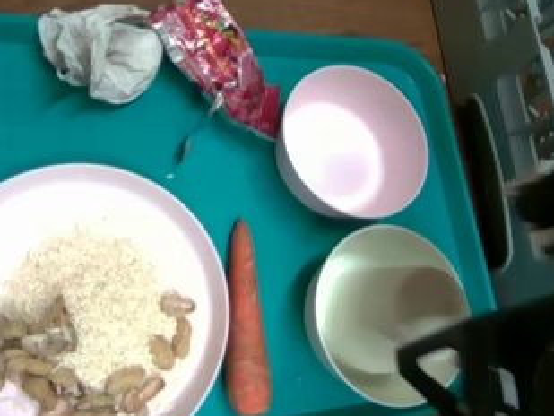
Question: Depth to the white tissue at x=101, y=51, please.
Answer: 37.3 cm

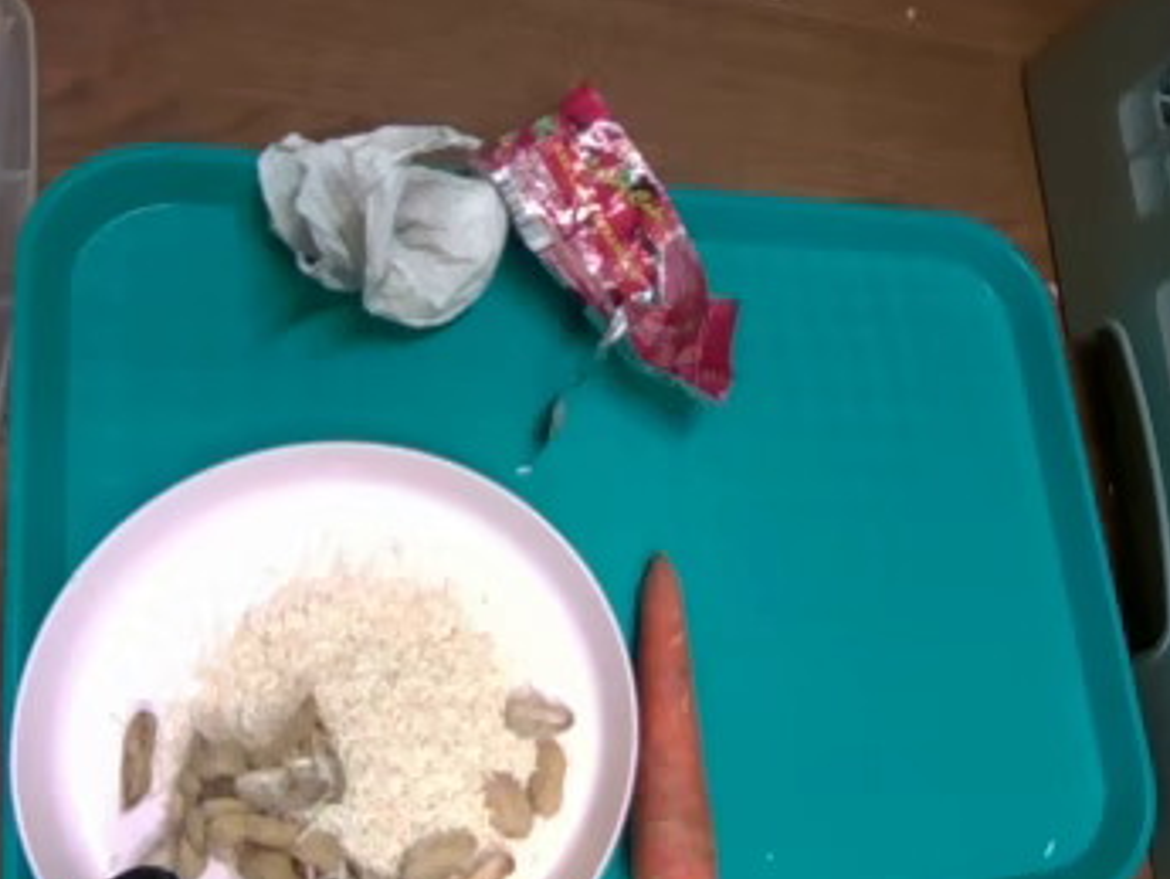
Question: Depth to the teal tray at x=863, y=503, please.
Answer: 46.1 cm

